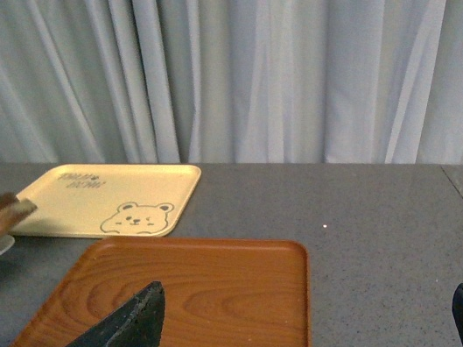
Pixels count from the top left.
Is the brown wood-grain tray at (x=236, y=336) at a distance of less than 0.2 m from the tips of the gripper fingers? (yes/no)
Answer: No
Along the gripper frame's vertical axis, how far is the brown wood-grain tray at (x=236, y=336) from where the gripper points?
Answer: Down by 0.226 m
